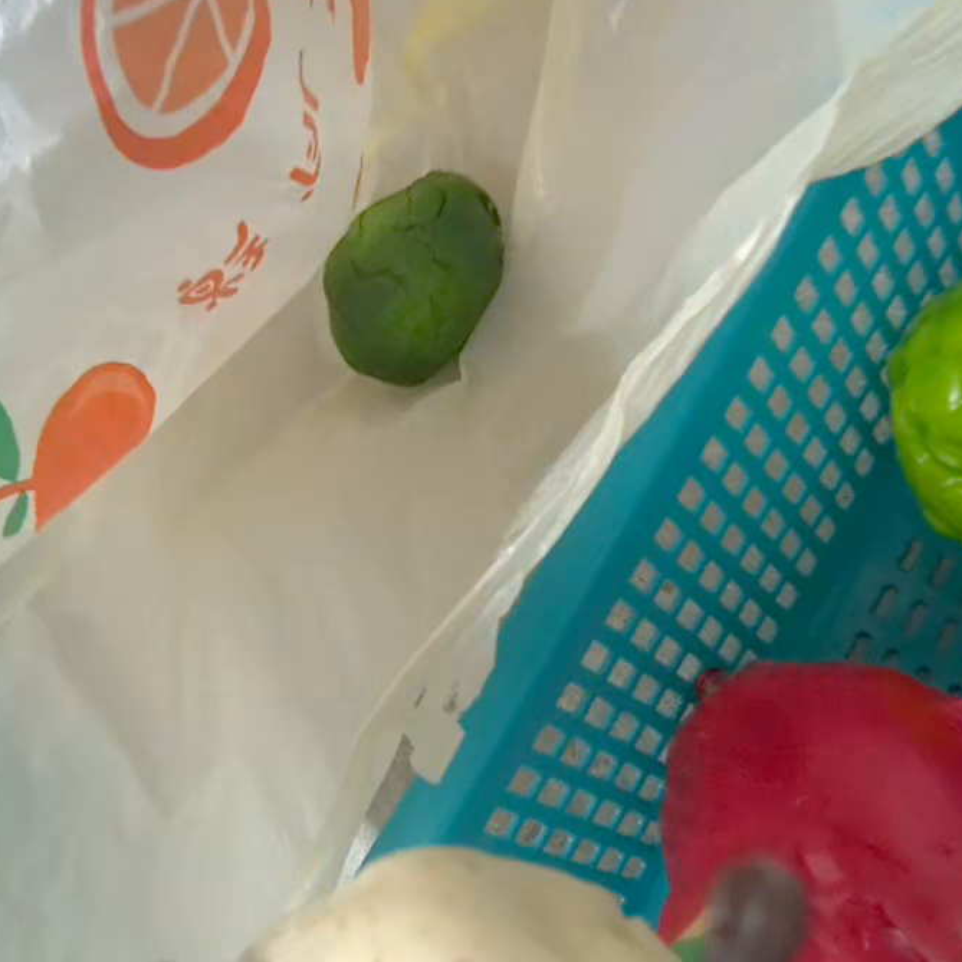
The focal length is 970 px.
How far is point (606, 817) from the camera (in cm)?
24.5
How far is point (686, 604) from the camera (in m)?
0.240
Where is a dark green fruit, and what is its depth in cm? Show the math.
Location: (410, 281)
Endpoints: (352, 367), (474, 185)
Span in the image = sqrt((474 - 352)^2 + (367 - 185)^2) = 219 px
Physical span ≈ 7.7 cm
Depth = focal length * physical span / span in the image = 970 * 7.7 / 219 = 34.1 cm
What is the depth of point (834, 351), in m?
0.246
